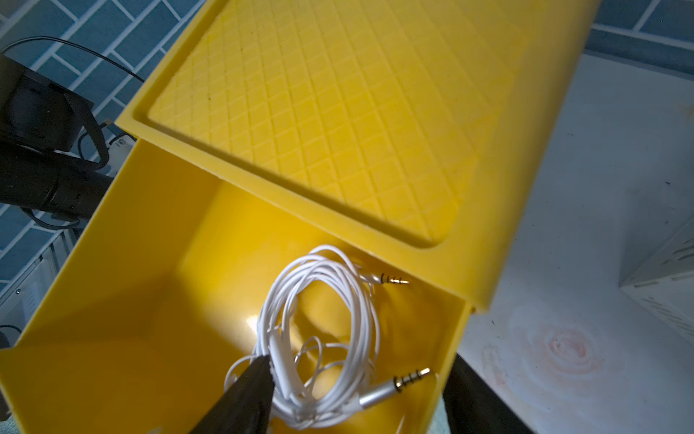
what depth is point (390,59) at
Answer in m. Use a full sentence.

Seen from the camera, point (390,59) lies at a depth of 0.090 metres.

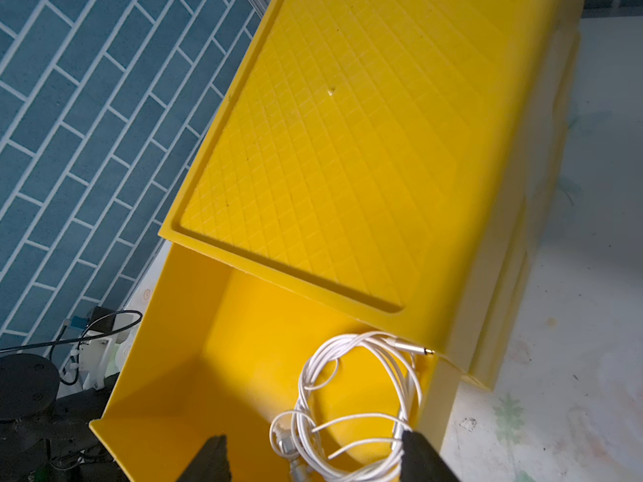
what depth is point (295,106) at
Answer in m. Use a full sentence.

Seen from the camera, point (295,106) lies at a depth of 0.189 metres.

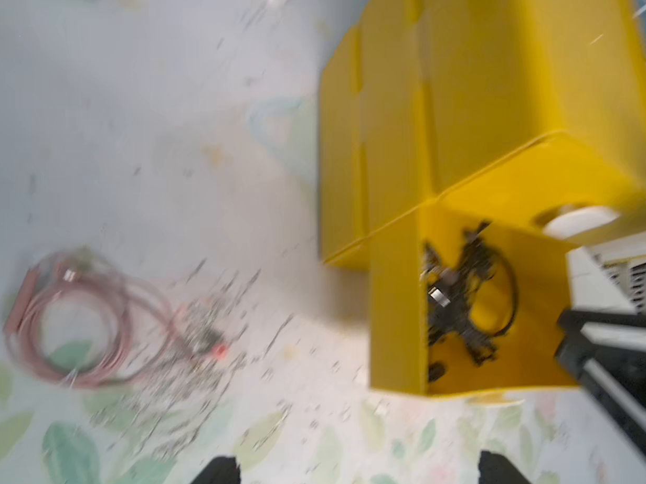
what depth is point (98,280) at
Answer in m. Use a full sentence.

Seen from the camera, point (98,280) lies at a depth of 0.242 metres.

